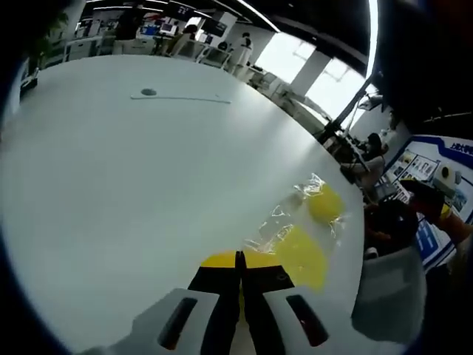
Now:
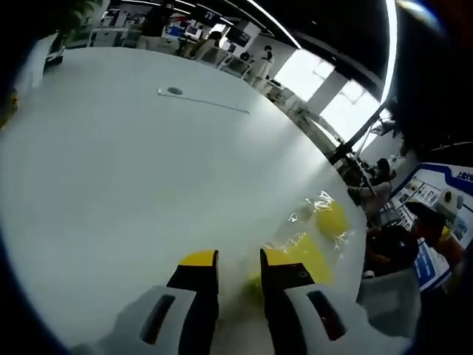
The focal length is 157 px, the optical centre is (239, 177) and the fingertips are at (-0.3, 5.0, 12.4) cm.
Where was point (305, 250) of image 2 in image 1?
[294, 244]
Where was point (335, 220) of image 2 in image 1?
[328, 204]
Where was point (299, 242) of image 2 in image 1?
[287, 237]
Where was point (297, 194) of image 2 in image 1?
[288, 178]
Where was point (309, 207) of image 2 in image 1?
[298, 194]
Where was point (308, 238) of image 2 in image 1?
[297, 230]
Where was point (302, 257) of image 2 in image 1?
[290, 252]
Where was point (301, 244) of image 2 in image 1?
[288, 238]
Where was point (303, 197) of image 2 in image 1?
[292, 184]
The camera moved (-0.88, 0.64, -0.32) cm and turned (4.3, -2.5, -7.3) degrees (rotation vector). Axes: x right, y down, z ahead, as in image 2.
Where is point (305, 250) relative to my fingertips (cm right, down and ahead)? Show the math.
In image 1: (294, 244)
Lens distortion: too large to triangulate
Depth by eye: about 14.8 cm
Right of the camera: about 7.3 cm
Down from the camera: about 8.0 cm
From the fingertips = (right, down, depth) - fingertips = (7.3, 8.0, 14.8) - (-0.3, 5.0, 12.4) = (7.6, 3.0, 2.4) cm
If I closed now, would that point be between the fingertips? no
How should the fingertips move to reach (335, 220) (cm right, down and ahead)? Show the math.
In image 1: (328, 204)
Lens distortion: too large to triangulate
Depth by eye: about 24.4 cm
Right of the camera: about 17.9 cm
Down from the camera: about 7.9 cm
From the fingertips = (right, down, depth) - fingertips = (17.9, 7.9, 24.4) - (-0.3, 5.0, 12.4) = (18.2, 2.9, 12.0) cm
If I closed now, would that point be between the fingertips? no
